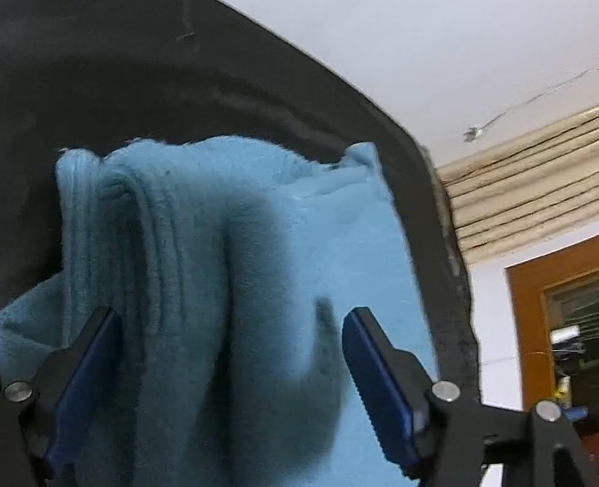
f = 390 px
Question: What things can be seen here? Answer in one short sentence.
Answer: There is a light blue cloth, a black surface, two gripper fingers, a beige ridged strip, and a wooden frame.

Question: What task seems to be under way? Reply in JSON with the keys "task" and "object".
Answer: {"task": "handling or folding fabric with a gripper", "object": "light blue cloth"}

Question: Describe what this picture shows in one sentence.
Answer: A gripper with two dark fingers is positioned over a bunched-up light blue cloth on a black surface, with a pale floor or wall and a wood-framed opening at the right.

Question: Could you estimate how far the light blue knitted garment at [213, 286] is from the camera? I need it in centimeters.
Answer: 11.8

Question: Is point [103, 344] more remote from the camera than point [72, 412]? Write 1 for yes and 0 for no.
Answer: 1

